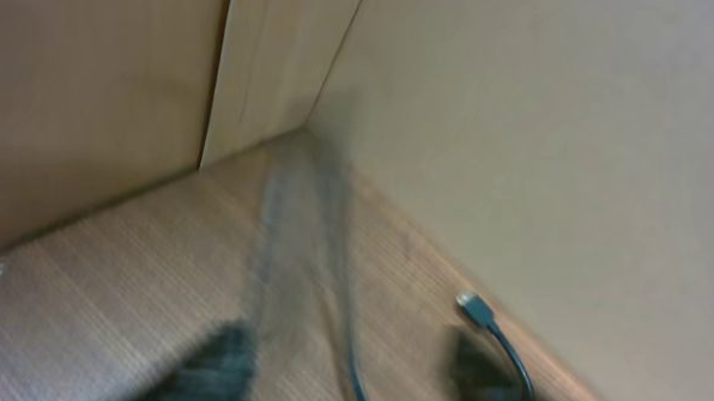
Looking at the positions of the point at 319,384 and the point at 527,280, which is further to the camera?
the point at 527,280

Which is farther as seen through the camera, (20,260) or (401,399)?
(401,399)

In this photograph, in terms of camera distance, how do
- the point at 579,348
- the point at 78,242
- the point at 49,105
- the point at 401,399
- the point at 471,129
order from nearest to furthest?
1. the point at 49,105
2. the point at 78,242
3. the point at 401,399
4. the point at 471,129
5. the point at 579,348

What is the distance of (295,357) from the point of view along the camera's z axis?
222 millimetres

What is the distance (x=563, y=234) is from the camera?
254mm

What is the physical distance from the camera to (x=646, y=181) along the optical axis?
215 mm

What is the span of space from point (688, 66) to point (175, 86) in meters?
0.252

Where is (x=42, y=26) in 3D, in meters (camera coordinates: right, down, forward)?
(-0.114, -0.063, 0.137)

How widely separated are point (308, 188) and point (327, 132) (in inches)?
2.20

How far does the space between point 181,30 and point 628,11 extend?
215mm

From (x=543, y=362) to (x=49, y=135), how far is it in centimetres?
34.1

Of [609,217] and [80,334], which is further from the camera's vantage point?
[609,217]

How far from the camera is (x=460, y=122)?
262mm

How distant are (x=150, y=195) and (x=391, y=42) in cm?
18.9

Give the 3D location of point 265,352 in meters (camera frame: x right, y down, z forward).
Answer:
(-0.052, 0.086, 0.217)

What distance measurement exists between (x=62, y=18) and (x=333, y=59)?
0.602 feet

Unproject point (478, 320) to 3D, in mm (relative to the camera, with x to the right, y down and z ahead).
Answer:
(91, 90, 291)

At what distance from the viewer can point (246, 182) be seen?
0.939ft

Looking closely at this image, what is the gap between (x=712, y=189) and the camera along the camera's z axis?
0.657ft

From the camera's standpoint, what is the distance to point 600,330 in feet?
0.877

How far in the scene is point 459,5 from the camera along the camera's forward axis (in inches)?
9.10

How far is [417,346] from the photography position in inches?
10.22

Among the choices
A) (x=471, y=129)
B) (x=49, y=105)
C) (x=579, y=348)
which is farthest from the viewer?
(x=579, y=348)
